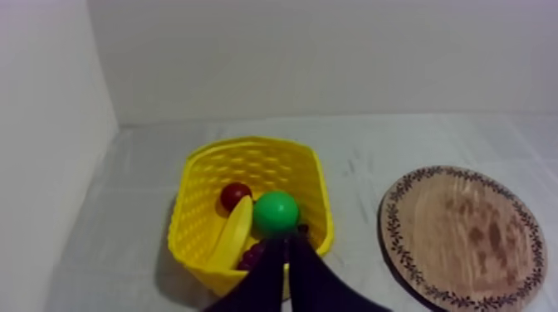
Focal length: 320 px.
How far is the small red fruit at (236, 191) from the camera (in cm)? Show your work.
Real span: about 4.8 cm
Opposite edges: (221, 204), (246, 185)
Apparent span = sqrt((246 - 221)^2 + (204 - 185)^2) = 31 px
Distance from the camera = focal length * real span / apparent span = 320 * 4.8 / 31 = 49.5 cm
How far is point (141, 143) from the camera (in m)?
0.66
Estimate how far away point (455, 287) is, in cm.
37.9
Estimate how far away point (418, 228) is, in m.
0.47
